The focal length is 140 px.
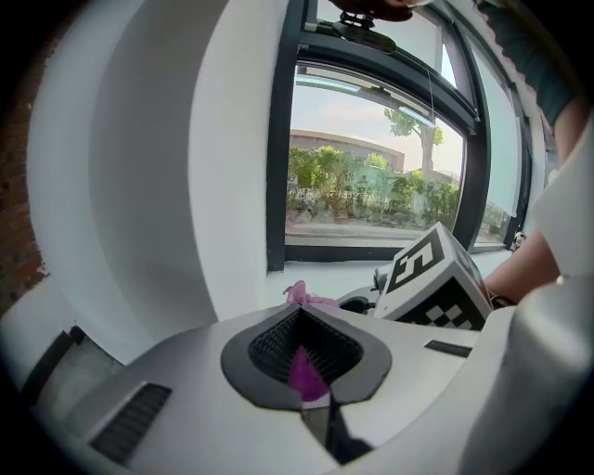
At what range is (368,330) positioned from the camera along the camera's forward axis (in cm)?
6.2

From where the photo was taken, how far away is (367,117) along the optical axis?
1.125 ft

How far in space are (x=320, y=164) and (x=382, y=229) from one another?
0.33 m

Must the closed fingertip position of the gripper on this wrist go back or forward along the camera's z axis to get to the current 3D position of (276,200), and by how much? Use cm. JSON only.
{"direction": "forward", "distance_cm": 17.6}

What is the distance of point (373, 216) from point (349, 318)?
0.48 meters

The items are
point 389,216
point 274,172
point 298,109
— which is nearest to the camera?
point 274,172

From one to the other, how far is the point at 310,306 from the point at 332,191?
39.8 centimetres

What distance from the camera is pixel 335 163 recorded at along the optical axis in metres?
0.40

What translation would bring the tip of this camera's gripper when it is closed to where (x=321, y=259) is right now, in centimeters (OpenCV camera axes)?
(6.3, 1.4, 28.9)

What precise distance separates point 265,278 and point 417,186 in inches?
25.08

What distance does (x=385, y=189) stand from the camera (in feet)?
1.44

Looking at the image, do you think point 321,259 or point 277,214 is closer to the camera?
point 277,214

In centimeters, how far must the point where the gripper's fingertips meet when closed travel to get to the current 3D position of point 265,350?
5.4

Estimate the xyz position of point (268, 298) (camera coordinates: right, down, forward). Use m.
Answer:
(-0.058, 0.128, 0.271)

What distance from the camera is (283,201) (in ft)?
0.95

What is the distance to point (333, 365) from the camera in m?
0.07

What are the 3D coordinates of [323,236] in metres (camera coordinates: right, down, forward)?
(0.087, 0.000, 0.456)

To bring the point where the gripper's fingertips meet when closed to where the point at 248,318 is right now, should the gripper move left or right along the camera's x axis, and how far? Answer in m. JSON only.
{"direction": "left", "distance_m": 0.038}

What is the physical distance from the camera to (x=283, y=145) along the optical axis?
0.25m

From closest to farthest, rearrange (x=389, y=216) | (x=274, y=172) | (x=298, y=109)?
1. (x=274, y=172)
2. (x=298, y=109)
3. (x=389, y=216)

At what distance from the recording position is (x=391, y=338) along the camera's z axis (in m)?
0.05

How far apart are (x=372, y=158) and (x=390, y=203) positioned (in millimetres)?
178

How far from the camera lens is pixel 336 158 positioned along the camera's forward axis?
1.285ft

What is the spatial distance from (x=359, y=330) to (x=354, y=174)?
1.498ft

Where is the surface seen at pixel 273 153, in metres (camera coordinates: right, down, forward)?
(-0.047, -0.164, 0.253)

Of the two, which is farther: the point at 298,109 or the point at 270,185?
the point at 298,109
